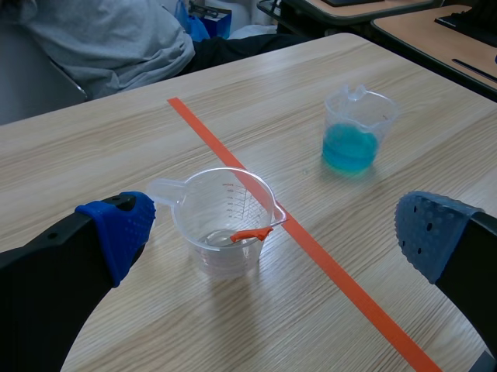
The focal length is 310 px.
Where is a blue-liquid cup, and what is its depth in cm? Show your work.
Position in the image: (361, 115)
Edge pixels: (331, 165), (370, 92)
Size in the image = sqrt((370 - 331)^2 + (165 - 92)^2) = 83 px
Physical size: about 11.7 cm
Distance from the camera = focal length * physical size / size in the image = 310 * 11.7 / 83 = 43.7 cm
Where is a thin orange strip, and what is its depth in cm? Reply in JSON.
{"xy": [389, 328], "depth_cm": 29.7}
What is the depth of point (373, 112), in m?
0.430
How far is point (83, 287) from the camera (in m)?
0.080
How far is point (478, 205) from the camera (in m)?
0.414
